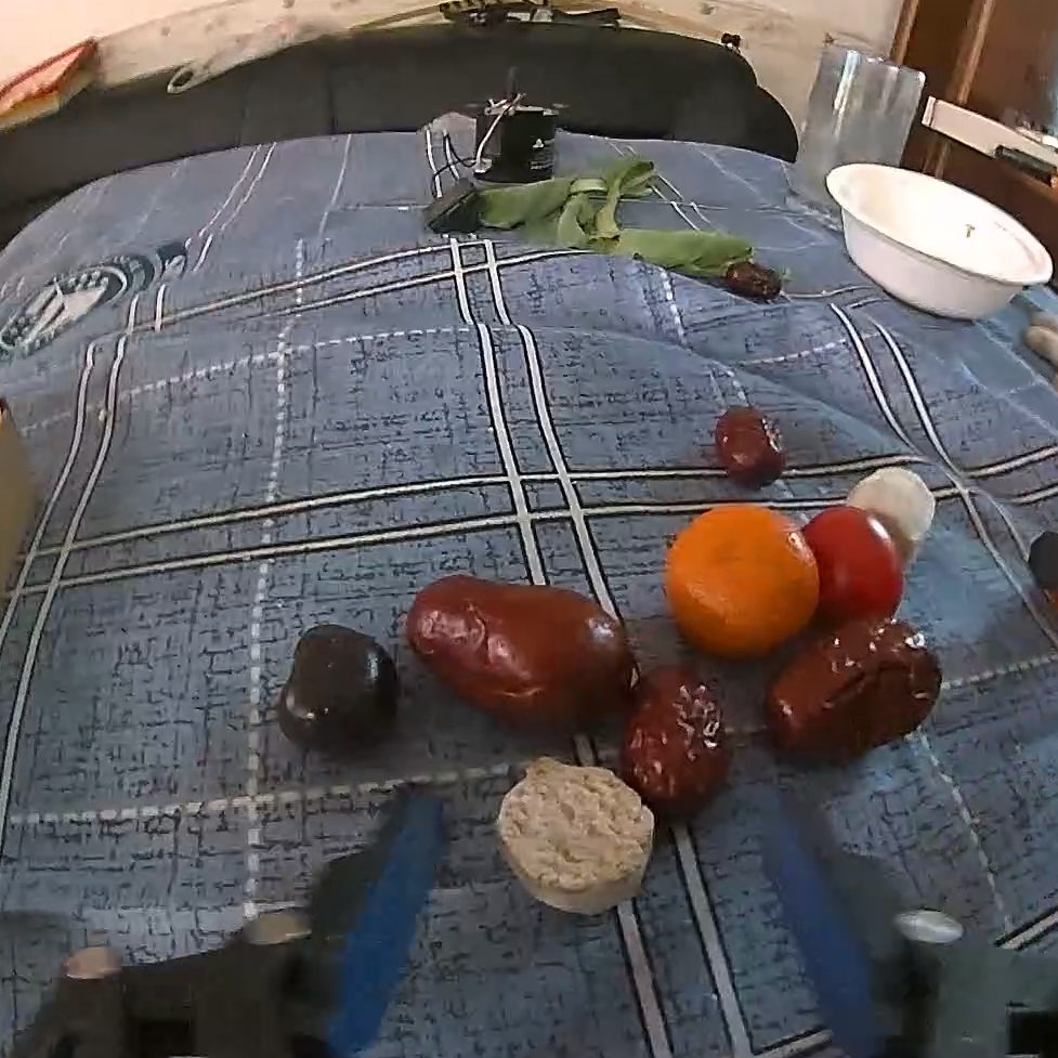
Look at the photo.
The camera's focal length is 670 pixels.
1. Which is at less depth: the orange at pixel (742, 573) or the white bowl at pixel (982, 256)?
orange
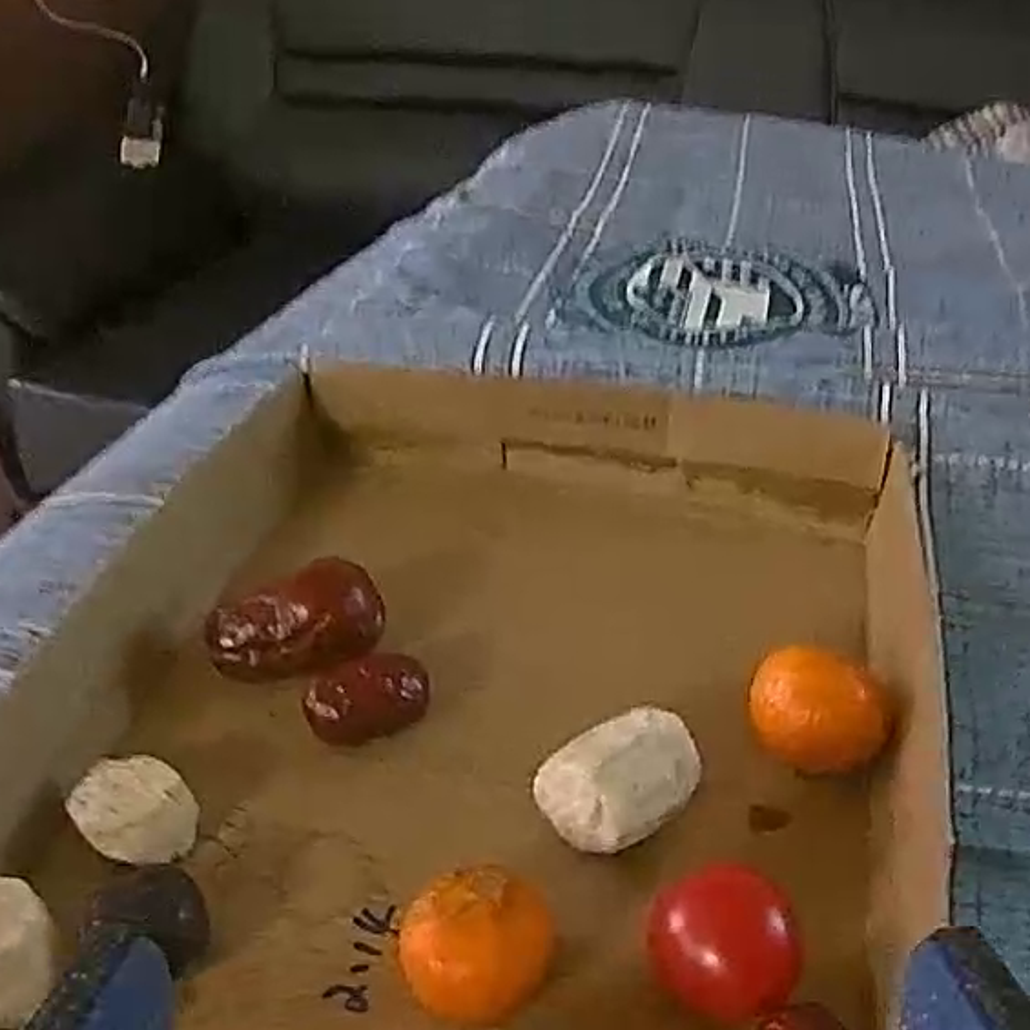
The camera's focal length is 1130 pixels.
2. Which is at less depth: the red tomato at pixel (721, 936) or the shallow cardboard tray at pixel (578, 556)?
red tomato
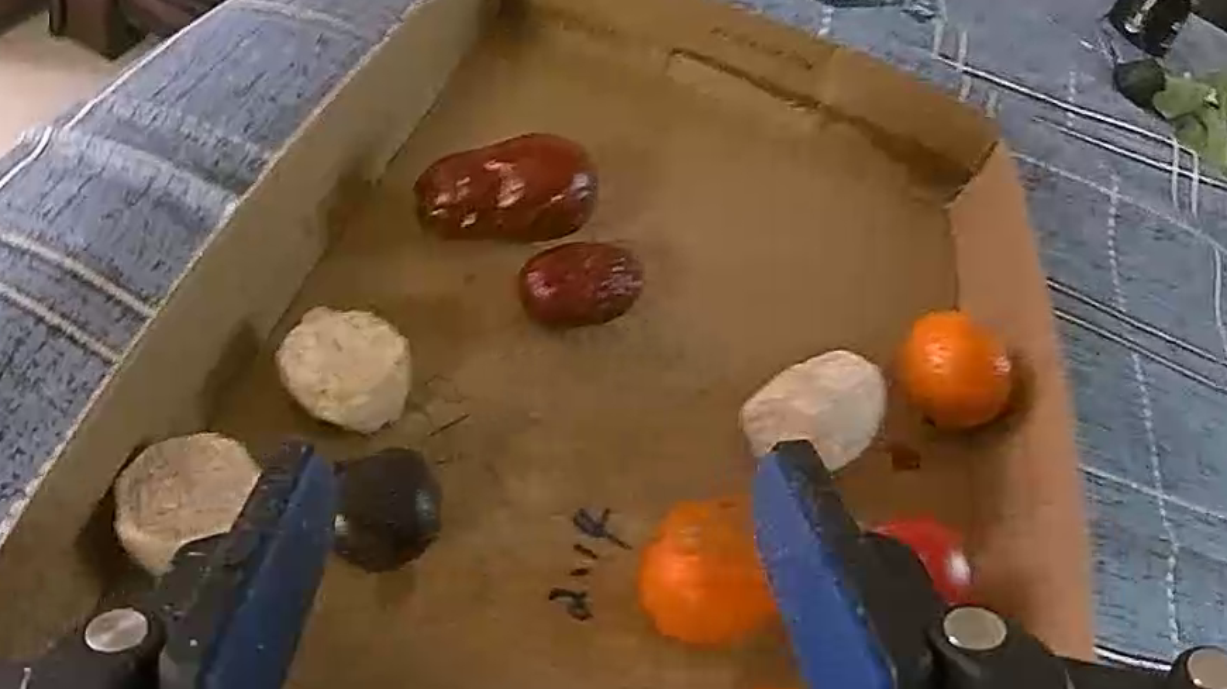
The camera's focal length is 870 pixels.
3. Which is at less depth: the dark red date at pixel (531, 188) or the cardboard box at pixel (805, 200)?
dark red date
